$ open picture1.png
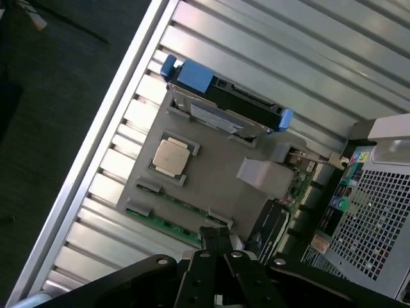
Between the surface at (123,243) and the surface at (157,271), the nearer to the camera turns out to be the surface at (157,271).
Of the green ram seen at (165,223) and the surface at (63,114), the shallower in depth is the green ram seen at (165,223).
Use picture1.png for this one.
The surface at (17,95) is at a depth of 118.5 centimetres.
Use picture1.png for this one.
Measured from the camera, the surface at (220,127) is 33.6 centimetres away.
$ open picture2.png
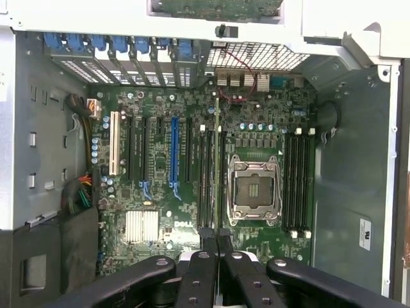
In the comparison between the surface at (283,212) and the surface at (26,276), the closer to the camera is the surface at (26,276).
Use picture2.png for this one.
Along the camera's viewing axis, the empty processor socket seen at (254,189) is 36.7 centimetres out.
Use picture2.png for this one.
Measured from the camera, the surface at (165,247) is 36.2 centimetres away.
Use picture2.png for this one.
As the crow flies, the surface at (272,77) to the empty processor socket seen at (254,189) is 16.0 centimetres.
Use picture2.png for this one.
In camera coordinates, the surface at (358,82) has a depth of 26.9 centimetres.
